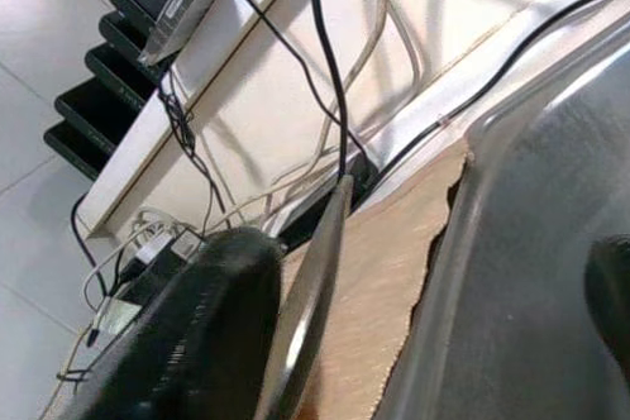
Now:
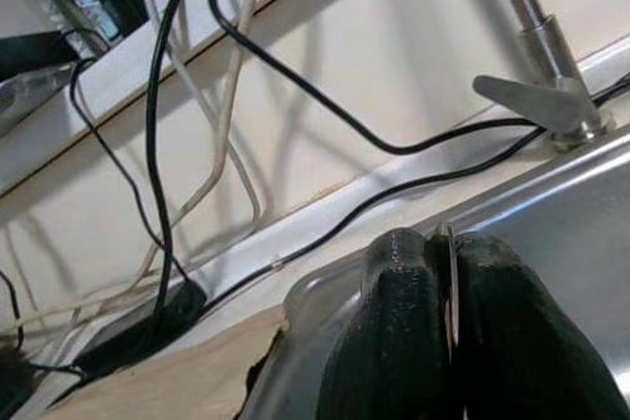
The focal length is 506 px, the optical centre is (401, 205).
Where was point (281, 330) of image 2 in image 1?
[468, 160]
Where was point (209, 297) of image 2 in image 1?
[380, 166]
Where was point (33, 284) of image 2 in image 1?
[230, 181]
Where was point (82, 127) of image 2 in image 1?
[252, 14]
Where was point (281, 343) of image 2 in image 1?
[469, 172]
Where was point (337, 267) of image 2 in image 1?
[510, 102]
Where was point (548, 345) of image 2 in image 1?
on the gripper
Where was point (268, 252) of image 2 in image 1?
[431, 113]
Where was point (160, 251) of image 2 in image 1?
[333, 126]
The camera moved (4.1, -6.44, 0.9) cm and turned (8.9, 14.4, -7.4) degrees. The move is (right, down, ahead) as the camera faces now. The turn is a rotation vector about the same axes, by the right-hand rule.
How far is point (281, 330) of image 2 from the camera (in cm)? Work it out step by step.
Same point in image 1: (468, 160)
Lens distortion: small
Without the rotation = (468, 160) rotated by (-8.9, -14.4, 7.4) degrees = (340, 240)
Parallax in y = 240 - 330 = -90 px
Pixels from centre = 240 - 205 = 35 px
Depth = (focal length * move down - pixels from centre * move ahead) / parallax = (506 * (-6.44) - 35 * 0.9) / (-90) = (-3258.64 - 31.5) / (-90) = -3290.14 / (-90) = 36.6 cm
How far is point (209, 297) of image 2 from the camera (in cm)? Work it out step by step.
Same point in image 1: (380, 166)
Lens distortion: small
Without the rotation = (380, 166) rotated by (-8.9, -14.4, 7.4) degrees = (249, 234)
Parallax in y = 234 - 297 = -63 px
Pixels from centre = 234 - 205 = 29 px
Depth = (focal length * move down - pixels from centre * move ahead) / parallax = (506 * (-6.44) - 29 * 0.9) / (-63) = (-3258.64 - 26.1) / (-63) = -3284.74 / (-63) = 52.1 cm
